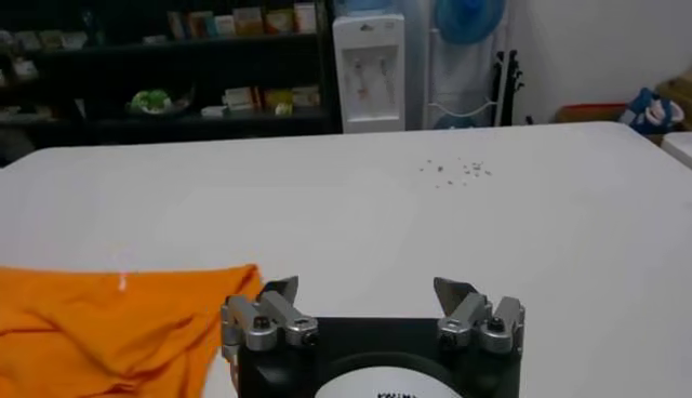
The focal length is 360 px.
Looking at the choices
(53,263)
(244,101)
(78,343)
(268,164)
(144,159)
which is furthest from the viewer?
(244,101)

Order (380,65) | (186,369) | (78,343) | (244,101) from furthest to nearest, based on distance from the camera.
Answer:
(244,101), (380,65), (78,343), (186,369)

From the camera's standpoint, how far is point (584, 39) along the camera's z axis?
168.5cm

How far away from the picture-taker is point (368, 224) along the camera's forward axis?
450 mm

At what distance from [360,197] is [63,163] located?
0.625 m

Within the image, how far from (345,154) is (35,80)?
1.800 metres

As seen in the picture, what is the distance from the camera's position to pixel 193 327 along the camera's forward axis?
338 mm

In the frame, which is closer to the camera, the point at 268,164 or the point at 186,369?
the point at 186,369

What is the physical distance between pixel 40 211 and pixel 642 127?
2.072 meters

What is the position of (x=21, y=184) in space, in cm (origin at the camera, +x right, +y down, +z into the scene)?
(-59.7, -3.4, 64.5)

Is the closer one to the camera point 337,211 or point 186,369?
point 186,369

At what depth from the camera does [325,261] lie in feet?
1.318

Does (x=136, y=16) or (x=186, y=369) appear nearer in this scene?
(x=186, y=369)

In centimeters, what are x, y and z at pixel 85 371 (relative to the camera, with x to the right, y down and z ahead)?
(-22.9, 14.6, 30.8)

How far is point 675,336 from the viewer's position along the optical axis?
0.290m

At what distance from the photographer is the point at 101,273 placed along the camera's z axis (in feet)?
1.373

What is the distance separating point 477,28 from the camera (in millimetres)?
1358

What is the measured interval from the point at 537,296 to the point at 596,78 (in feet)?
6.267

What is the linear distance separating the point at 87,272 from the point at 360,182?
1.206 ft

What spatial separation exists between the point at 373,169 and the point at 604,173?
328 mm

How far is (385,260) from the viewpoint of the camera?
1.296ft

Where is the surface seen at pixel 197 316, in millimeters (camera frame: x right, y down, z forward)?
(-149, 111, 349)

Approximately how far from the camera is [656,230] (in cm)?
39.4
